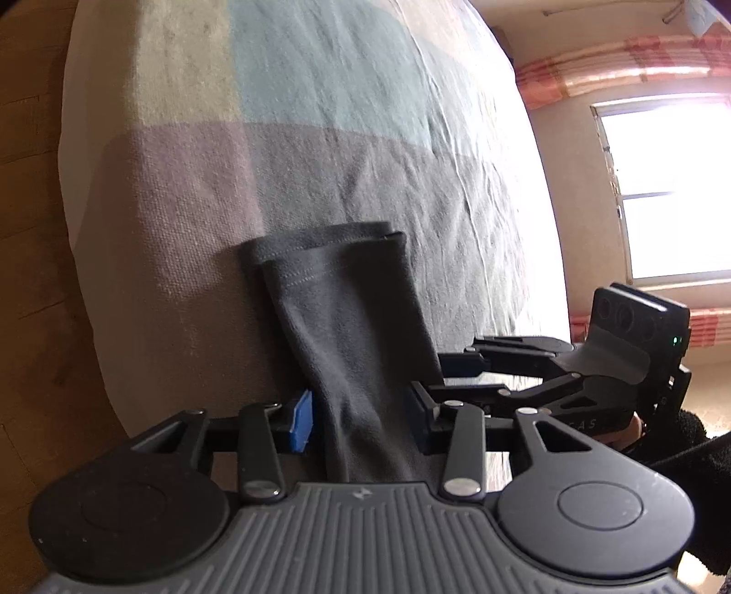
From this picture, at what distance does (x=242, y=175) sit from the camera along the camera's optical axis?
142mm

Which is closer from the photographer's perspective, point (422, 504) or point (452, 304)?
point (422, 504)

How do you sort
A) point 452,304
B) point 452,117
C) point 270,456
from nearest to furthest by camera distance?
point 270,456 < point 452,304 < point 452,117

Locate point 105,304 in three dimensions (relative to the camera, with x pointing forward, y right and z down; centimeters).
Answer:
(11.1, -10.5, -0.2)

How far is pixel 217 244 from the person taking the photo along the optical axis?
5.19 inches

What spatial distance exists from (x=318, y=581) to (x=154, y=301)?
0.114 m

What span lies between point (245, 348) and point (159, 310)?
0.041 meters

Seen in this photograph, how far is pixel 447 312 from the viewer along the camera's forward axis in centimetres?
28.4

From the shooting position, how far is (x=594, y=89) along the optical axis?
1.586 metres

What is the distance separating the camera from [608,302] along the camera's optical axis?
21.2 centimetres

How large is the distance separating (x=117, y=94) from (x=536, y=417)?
200mm

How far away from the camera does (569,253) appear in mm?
2184

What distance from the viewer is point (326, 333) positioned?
162mm

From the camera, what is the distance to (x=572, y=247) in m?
2.158

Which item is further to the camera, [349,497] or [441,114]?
[441,114]

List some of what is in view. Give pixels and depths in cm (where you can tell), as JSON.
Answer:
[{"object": "bright window", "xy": [667, 192]}, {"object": "dark grey garment", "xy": [347, 338], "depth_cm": 17.4}]

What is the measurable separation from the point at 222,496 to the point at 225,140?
143mm

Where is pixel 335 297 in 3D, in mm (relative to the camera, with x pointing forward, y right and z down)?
(169, -13, -6)
